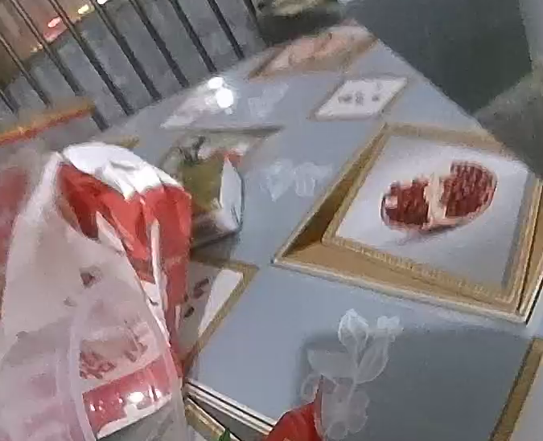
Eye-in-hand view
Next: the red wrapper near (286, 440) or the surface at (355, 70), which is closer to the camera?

The red wrapper near (286, 440)

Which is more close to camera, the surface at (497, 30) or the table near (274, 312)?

The table near (274, 312)

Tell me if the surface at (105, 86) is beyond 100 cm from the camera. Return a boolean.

True

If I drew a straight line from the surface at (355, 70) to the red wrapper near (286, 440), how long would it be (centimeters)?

35.8 cm

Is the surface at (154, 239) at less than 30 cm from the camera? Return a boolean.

True

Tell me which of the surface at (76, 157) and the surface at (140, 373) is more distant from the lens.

The surface at (76, 157)

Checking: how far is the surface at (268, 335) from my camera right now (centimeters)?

22.3 cm

